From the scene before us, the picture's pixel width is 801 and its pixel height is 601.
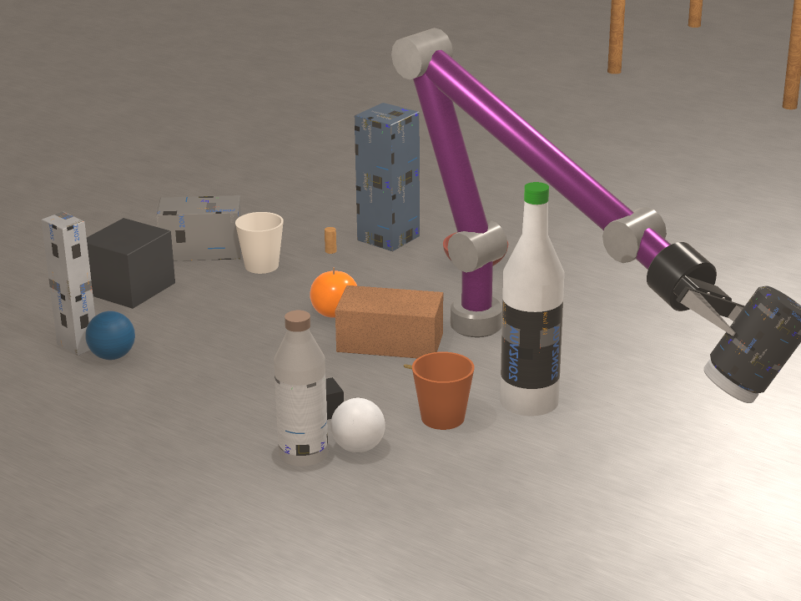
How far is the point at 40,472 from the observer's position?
72.84 inches

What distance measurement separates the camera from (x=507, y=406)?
1.967m

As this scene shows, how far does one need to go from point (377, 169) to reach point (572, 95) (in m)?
0.801

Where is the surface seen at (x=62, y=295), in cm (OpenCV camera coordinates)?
(-45.8, -0.6, 207.7)

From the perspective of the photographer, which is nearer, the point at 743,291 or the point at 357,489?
the point at 357,489

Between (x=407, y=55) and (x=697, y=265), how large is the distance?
1.588 ft

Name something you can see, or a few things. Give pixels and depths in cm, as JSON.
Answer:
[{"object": "box", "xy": [68, 280], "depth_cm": 205.3}, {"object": "ball", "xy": [110, 335], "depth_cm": 205.5}]

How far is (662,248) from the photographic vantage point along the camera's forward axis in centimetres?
192.6

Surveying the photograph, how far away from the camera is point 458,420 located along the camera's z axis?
1.929 m

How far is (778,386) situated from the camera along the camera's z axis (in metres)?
2.018

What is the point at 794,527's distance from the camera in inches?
68.43

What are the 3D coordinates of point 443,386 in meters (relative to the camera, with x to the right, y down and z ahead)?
(0.053, 0.106, 1.888)

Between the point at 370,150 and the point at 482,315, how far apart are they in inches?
14.42

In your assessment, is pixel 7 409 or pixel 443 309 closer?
pixel 7 409

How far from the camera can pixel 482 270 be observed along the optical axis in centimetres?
210.9

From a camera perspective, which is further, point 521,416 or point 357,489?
point 521,416

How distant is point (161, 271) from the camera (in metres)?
2.266

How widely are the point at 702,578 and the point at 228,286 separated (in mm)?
921
